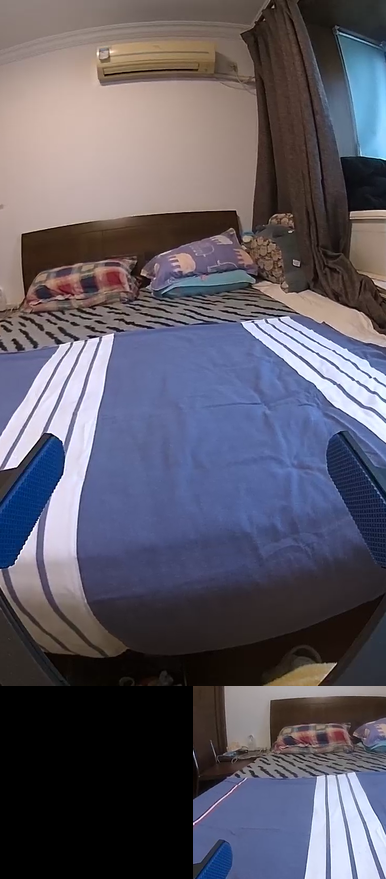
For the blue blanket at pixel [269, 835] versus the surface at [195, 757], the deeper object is the surface at [195, 757].
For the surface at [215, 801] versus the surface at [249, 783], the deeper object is the surface at [249, 783].
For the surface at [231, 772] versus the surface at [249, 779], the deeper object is the surface at [231, 772].
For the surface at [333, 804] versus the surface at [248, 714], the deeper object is the surface at [248, 714].
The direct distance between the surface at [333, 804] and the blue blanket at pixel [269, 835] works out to 28.2cm.
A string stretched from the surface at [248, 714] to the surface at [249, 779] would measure 131.8cm.
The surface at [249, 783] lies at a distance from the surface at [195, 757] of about 82.9cm.
